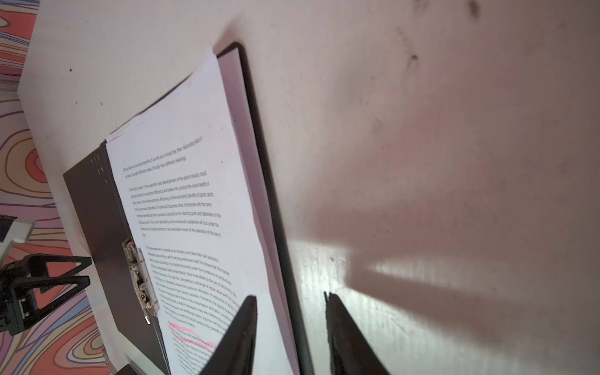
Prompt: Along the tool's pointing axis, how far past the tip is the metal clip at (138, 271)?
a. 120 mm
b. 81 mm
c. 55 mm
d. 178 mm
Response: a

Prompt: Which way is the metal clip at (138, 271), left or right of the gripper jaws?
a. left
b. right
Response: a

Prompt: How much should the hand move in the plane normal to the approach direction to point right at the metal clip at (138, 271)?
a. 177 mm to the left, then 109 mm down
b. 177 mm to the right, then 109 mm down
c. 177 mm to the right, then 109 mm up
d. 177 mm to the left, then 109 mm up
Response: a

